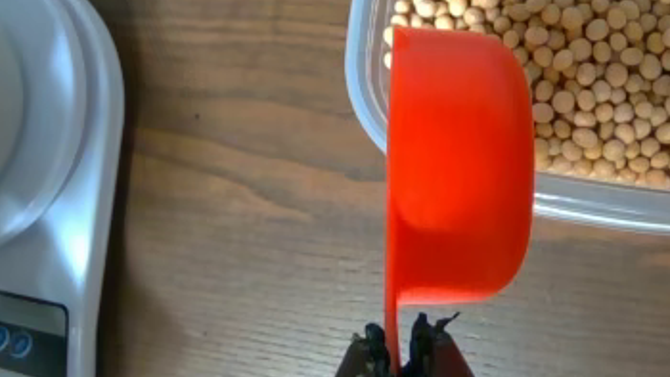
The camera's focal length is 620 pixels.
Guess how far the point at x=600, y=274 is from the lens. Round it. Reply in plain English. The point at x=600, y=274 sits about 9 inches away.
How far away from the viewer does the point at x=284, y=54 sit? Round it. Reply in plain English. Close to 11 inches.
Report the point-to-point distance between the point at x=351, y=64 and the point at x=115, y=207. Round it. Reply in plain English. I get 7 inches.
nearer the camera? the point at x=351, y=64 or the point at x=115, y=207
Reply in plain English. Closer: the point at x=351, y=64
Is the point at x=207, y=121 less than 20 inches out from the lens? yes
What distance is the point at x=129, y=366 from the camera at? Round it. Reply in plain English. Close to 12 inches.
